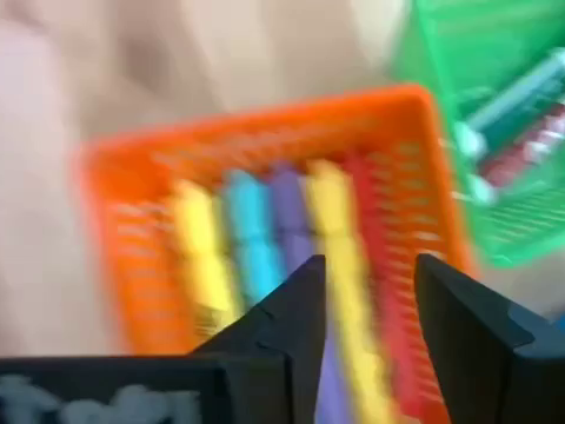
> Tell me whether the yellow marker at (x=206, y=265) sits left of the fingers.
yep
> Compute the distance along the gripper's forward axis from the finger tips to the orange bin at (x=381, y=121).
~4.5 cm
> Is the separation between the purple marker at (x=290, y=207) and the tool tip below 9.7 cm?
yep
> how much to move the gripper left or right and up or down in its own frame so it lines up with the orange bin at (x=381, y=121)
right 0.4 cm, up 3.6 cm
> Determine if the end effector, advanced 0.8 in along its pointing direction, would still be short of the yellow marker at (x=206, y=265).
yep
